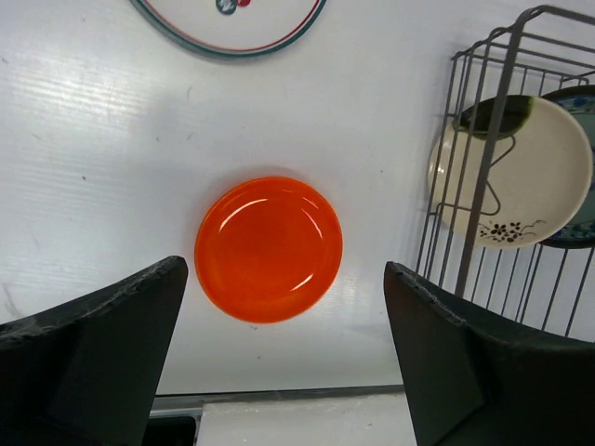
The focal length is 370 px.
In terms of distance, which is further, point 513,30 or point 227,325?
point 227,325

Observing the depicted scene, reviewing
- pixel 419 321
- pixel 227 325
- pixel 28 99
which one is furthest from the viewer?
pixel 227 325

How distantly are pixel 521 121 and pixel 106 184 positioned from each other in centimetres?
37.3

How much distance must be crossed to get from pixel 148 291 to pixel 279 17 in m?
0.275

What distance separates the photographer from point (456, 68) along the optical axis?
38.7 cm

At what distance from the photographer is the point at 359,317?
17.40 inches

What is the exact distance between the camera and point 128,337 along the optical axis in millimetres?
103

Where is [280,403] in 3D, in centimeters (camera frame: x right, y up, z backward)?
(-1.9, -21.4, -43.3)

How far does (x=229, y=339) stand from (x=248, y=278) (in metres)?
0.075

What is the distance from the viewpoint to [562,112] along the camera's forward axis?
308mm

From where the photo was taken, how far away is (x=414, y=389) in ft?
0.360

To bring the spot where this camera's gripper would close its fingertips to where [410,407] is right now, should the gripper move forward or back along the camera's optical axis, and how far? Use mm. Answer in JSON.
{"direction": "back", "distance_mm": 35}

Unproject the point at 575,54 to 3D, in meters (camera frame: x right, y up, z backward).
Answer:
(0.337, 0.204, -0.439)

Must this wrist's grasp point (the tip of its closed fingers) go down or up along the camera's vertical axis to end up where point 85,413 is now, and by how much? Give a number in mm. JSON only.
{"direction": "down", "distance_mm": 26}

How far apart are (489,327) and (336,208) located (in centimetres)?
31.2

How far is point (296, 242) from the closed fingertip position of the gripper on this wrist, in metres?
0.228

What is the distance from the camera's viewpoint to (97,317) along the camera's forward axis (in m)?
0.087

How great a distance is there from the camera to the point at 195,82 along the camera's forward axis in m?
0.312

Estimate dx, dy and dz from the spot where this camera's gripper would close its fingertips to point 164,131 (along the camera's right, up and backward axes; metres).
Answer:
(-0.108, 0.096, -0.165)

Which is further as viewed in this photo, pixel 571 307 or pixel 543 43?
pixel 571 307

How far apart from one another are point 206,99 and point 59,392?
0.936 feet

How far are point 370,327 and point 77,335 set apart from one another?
0.412m

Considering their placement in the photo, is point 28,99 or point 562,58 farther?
point 562,58

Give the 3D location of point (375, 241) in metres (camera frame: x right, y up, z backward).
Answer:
(0.089, -0.019, -0.416)

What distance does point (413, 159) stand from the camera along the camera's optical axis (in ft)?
1.318

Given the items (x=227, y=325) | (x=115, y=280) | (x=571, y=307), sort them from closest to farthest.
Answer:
(x=115, y=280) < (x=227, y=325) < (x=571, y=307)

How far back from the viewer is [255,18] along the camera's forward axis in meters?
0.301
